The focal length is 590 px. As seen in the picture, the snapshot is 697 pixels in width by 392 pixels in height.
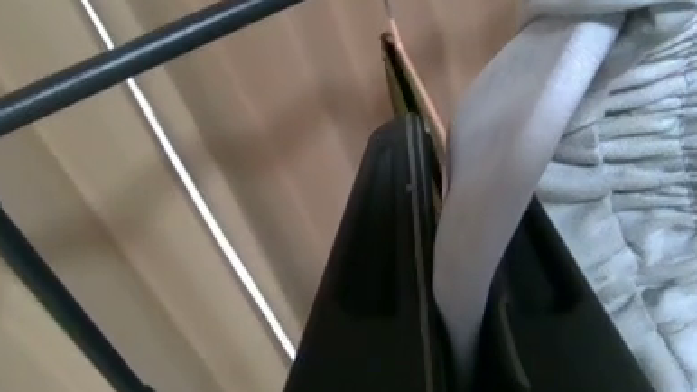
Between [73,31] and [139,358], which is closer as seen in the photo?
[73,31]

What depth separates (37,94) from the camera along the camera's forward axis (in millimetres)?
334

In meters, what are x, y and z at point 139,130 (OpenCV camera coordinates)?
(-0.224, -0.071, 0.647)

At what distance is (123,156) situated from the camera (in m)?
0.655

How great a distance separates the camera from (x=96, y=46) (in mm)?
593

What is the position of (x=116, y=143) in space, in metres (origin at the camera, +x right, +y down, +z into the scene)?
(-0.248, -0.057, 0.645)

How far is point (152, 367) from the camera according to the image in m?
0.814

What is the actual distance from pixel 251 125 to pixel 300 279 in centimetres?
25.3

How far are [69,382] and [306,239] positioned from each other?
1.129 feet

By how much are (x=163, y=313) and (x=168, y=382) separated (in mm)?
120

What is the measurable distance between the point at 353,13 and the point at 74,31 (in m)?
0.293

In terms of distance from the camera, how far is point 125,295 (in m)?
0.744

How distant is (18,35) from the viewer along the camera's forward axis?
55.8cm

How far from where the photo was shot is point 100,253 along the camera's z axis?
0.704 m

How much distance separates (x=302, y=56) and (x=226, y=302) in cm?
35.0

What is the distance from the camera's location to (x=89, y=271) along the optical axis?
2.336 ft

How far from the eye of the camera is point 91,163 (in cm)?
64.7

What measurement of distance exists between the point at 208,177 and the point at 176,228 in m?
0.075

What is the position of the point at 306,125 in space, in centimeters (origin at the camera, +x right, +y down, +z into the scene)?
(-5.1, -8.8, 72.7)

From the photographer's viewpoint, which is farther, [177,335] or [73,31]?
[177,335]
